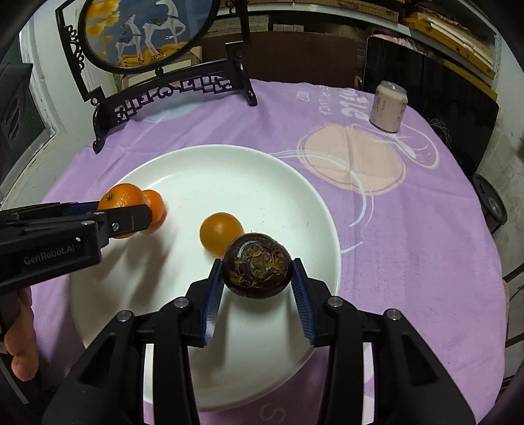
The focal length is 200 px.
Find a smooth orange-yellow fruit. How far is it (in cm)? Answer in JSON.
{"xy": [220, 232], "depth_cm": 14.9}
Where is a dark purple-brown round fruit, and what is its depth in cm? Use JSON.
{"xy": [256, 265], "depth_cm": 10.5}
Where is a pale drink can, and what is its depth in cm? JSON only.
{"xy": [389, 106], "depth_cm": 26.1}
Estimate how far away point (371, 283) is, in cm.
14.9
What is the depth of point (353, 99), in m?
0.39
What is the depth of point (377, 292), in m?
0.14
